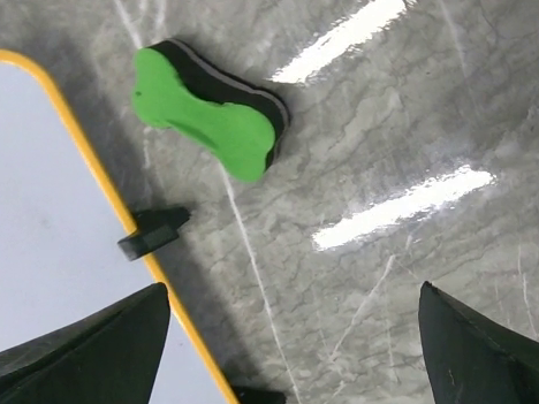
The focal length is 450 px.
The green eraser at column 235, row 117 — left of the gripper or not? Yes.
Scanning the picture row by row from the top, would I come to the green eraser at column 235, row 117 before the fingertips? Yes.
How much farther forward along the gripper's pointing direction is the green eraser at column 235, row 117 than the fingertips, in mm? Roughly 80 mm ahead of the tips.
